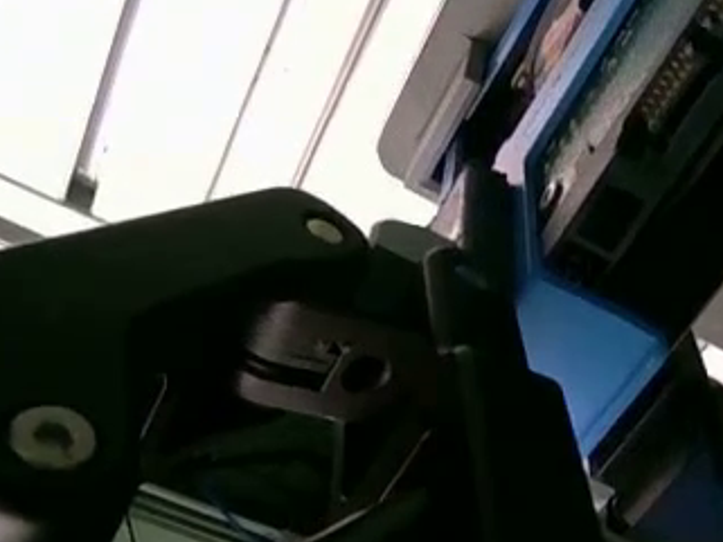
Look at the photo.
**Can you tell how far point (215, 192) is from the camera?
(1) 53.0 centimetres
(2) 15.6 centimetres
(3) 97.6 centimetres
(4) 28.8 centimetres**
(4) 28.8 centimetres

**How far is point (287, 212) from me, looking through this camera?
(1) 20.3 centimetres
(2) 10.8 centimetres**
(2) 10.8 centimetres

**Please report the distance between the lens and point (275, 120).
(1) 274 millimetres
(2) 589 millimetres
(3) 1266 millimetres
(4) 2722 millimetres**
(1) 274 millimetres

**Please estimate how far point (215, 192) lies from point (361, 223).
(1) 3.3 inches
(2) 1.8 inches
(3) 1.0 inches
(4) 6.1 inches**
(2) 1.8 inches

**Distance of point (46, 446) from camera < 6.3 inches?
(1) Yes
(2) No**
(1) Yes

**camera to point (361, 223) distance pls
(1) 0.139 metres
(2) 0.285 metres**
(2) 0.285 metres

